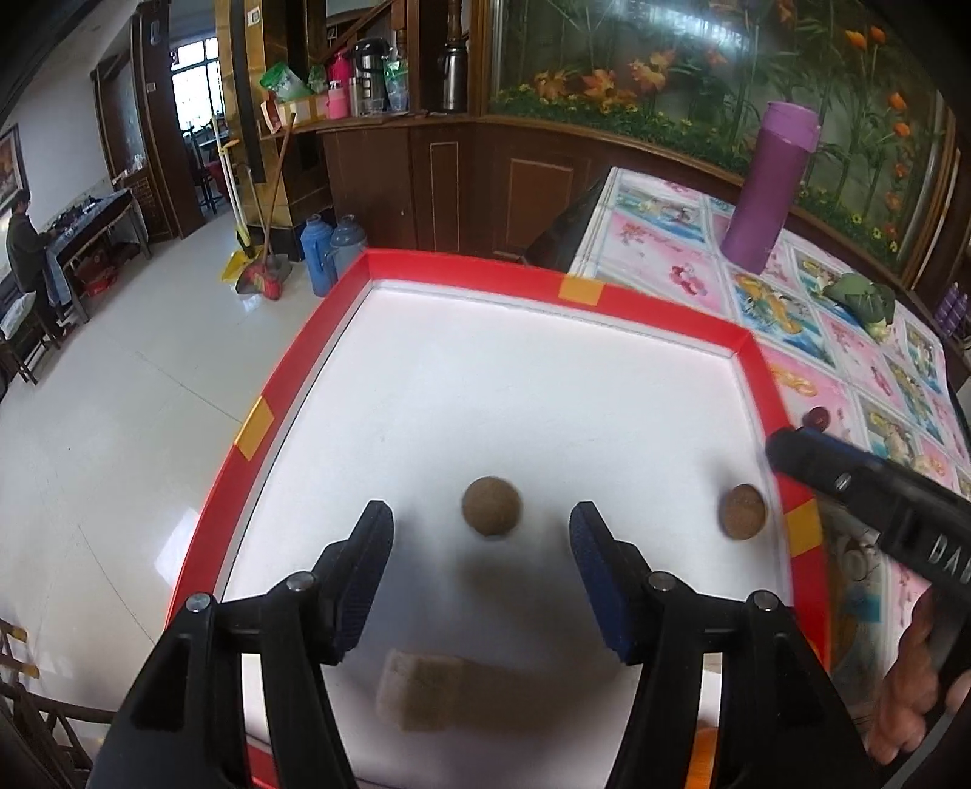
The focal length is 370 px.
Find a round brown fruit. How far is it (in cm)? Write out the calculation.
Position in the image: (492, 514)
Edges: (491, 476), (491, 538)
Size in the image = 538 - 476 = 62 px
Actual size ~ 2.4 cm
Distance = focal length * actual size / size in the image = 370 * 2.4 / 62 = 14.3 cm
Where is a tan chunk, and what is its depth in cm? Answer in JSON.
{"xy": [425, 692], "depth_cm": 8.7}
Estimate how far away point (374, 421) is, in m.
0.169
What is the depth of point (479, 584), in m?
0.129
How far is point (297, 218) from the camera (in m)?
1.580
